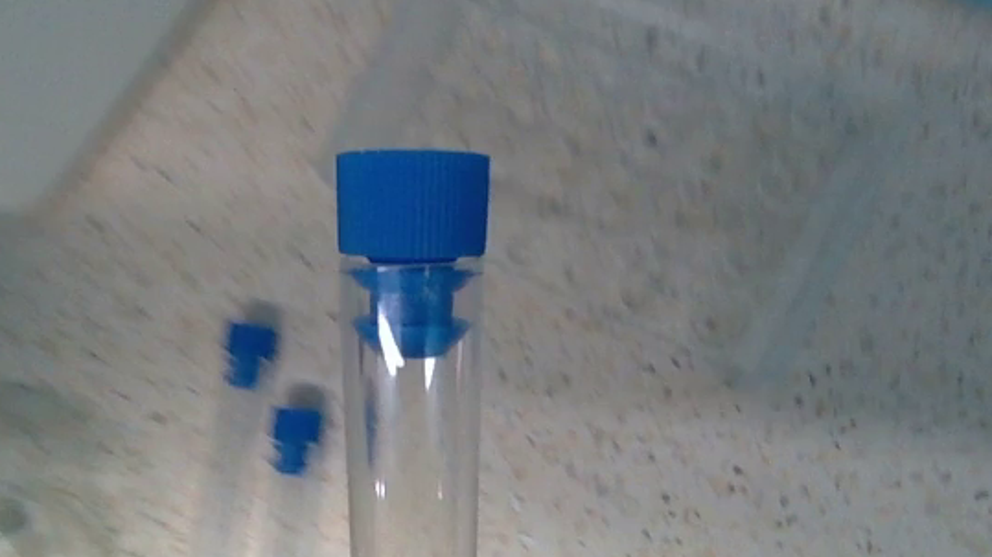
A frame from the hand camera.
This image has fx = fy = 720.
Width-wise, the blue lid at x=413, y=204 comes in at 1.0 cm.
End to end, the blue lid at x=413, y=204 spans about 1.5 cm.
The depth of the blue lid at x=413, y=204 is 6.7 cm.
